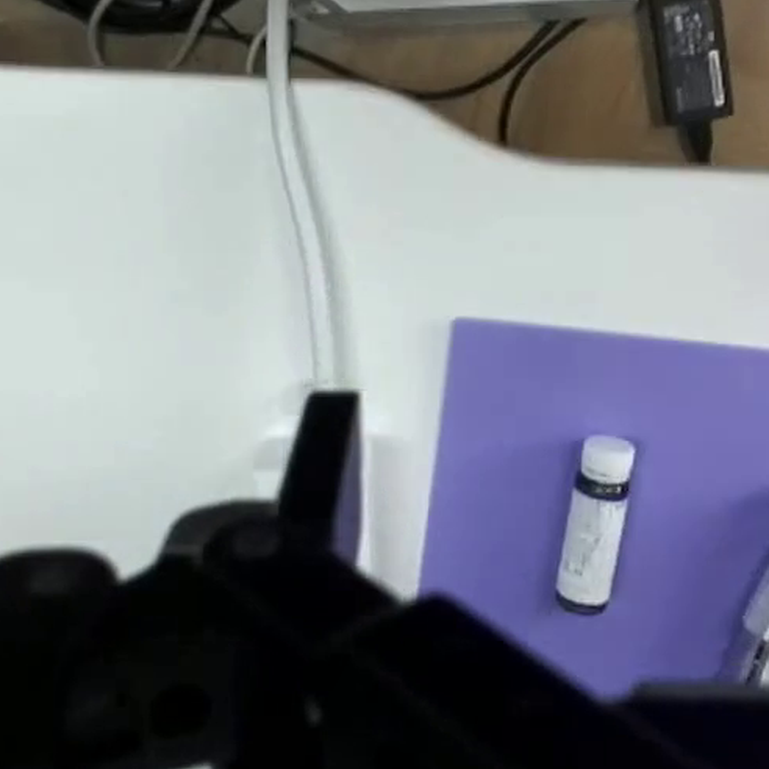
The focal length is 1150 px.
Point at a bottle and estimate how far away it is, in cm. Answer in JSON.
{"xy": [596, 519], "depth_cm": 49.1}
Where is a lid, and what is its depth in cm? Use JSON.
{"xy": [610, 454], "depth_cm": 48.7}
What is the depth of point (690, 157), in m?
1.18
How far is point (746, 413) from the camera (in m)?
0.50
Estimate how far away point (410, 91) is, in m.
1.16
